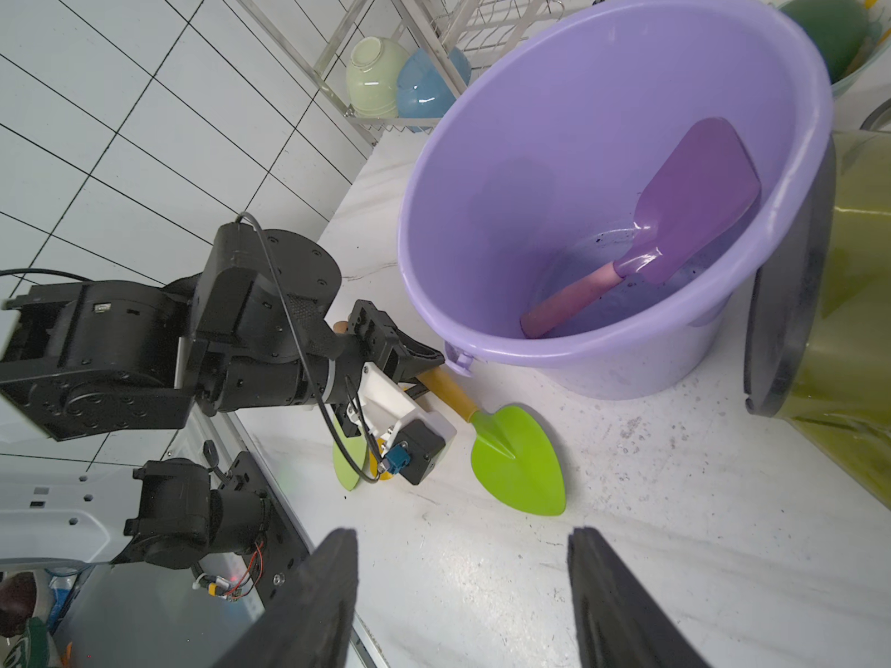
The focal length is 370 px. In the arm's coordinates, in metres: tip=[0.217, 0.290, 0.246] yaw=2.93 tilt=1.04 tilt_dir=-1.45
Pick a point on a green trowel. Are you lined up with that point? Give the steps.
Green trowel: at (513, 455)
Spot straight below the gripper: (622, 548)
Error right in the picture ≈ -0.076 m
Error up in the picture ≈ 0.067 m
Picture right, in the arm's axes = (cos(yaw), sin(yaw)) = (cos(2.93), sin(2.93)) = (-0.978, 0.210)
Picture up, in the arm's axes = (-sin(yaw), cos(yaw)) = (-0.210, -0.978)
Move = error right × picture right + error up × picture up = -0.076 × (-0.978, 0.210) + 0.067 × (-0.210, -0.978) = (0.060, -0.081) m
Target = tip + move = (0.217, 0.290) + (0.060, -0.081) = (0.277, 0.209) m
Distance to move = √(0.060² + (-0.081)²) = 0.101 m
Lined up (within 0.02 m)? 0.101 ≥ 0.02, so no
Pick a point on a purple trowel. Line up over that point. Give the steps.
Purple trowel: at (703, 188)
Spot straight below the gripper: (622, 548)
Error right in the picture ≈ 0.097 m
Error up in the picture ≈ 0.174 m
Picture right, in the arm's axes = (cos(yaw), sin(yaw)) = (cos(2.93), sin(2.93)) = (-0.978, 0.210)
Picture up, in the arm's axes = (-sin(yaw), cos(yaw)) = (-0.210, -0.978)
Move = error right × picture right + error up × picture up = 0.097 × (-0.978, 0.210) + 0.174 × (-0.210, -0.978) = (-0.131, -0.150) m
Target = tip + move = (0.217, 0.290) + (-0.131, -0.150) = (0.086, 0.140) m
Distance to move = √((-0.131)² + (-0.150)²) = 0.199 m
Lined up already (within 0.02 m)? 0.199 ≥ 0.02, so no
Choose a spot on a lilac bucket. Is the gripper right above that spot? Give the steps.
Lilac bucket: at (539, 161)
Spot straight below the gripper: (622, 548)
Error right in the picture ≈ 0.002 m
Error up in the picture ≈ 0.260 m
Picture right, in the arm's axes = (cos(yaw), sin(yaw)) = (cos(2.93), sin(2.93)) = (-0.978, 0.210)
Picture up, in the arm's axes = (-sin(yaw), cos(yaw)) = (-0.210, -0.978)
Move = error right × picture right + error up × picture up = 0.002 × (-0.978, 0.210) + 0.260 × (-0.210, -0.978) = (-0.057, -0.254) m
Target = tip + move = (0.217, 0.290) + (-0.057, -0.254) = (0.160, 0.036) m
Distance to move = √((-0.057)² + (-0.254)²) = 0.260 m
Lined up (within 0.02 m)? 0.260 ≥ 0.02, so no
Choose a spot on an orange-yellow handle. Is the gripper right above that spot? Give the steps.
Orange-yellow handle: at (439, 381)
Spot straight below the gripper: (622, 548)
Error right in the picture ≈ -0.129 m
Error up in the picture ≈ 0.127 m
Picture right, in the arm's axes = (cos(yaw), sin(yaw)) = (cos(2.93), sin(2.93)) = (-0.978, 0.210)
Picture up, in the arm's axes = (-sin(yaw), cos(yaw)) = (-0.210, -0.978)
Move = error right × picture right + error up × picture up = -0.129 × (-0.978, 0.210) + 0.127 × (-0.210, -0.978) = (0.099, -0.151) m
Target = tip + move = (0.217, 0.290) + (0.099, -0.151) = (0.316, 0.139) m
Distance to move = √(0.099² + (-0.151)²) = 0.181 m
Lined up (within 0.02 m)? 0.181 ≥ 0.02, so no
